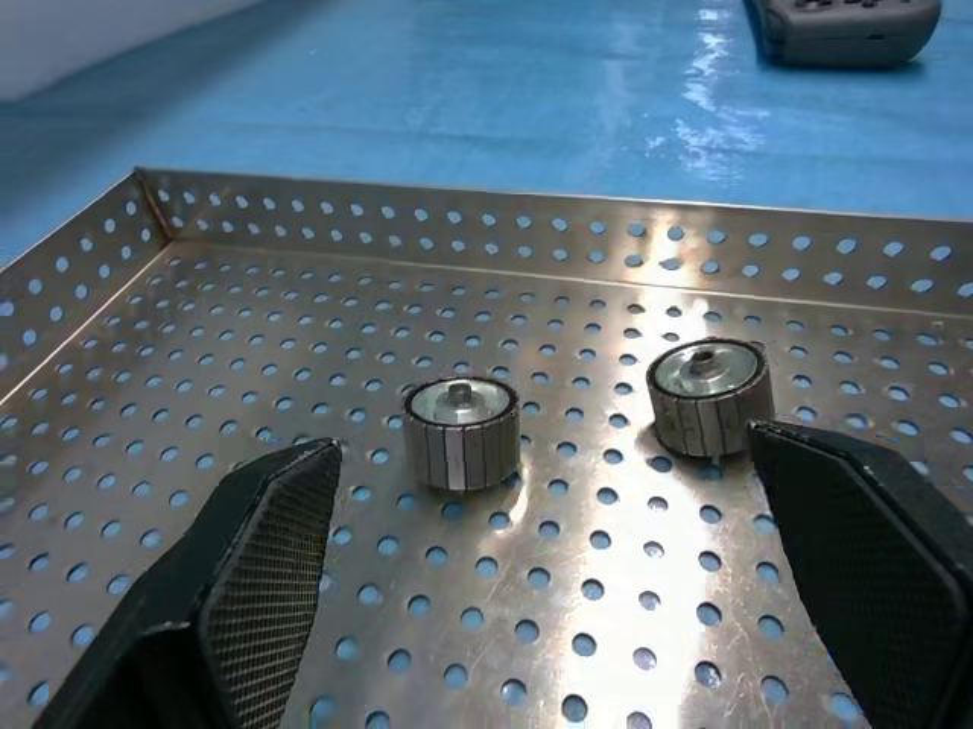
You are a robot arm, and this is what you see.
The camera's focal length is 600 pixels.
the rollers @ <461, 432> physical width: 4.0 centimeters
the rollers @ <461, 432> distance from viewpoint: 20.1 centimeters
